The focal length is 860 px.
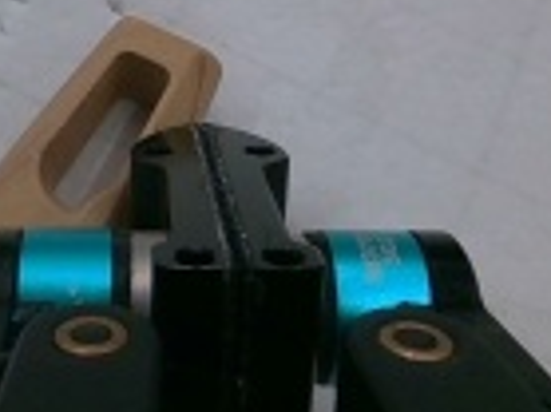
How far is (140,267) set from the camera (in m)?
0.07

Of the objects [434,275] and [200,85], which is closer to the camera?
[434,275]

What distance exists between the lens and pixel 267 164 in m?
0.09

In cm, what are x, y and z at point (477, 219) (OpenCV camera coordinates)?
(2.7, 0.2, 12.6)

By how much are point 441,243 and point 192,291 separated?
0.92 inches

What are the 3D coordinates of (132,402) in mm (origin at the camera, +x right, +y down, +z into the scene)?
(-10, 13, 58)

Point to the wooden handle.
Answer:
[73, 192]

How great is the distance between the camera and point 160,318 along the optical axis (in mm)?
73

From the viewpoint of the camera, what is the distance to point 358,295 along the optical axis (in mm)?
77

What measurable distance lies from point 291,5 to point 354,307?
2.53 inches

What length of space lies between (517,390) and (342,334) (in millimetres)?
13

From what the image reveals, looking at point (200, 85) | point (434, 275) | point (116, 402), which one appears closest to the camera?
point (116, 402)

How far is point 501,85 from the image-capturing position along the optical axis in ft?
0.44

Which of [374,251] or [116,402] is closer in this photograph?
[116,402]

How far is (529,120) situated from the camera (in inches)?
5.21

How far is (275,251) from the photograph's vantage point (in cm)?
7.5

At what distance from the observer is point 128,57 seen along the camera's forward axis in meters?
0.10
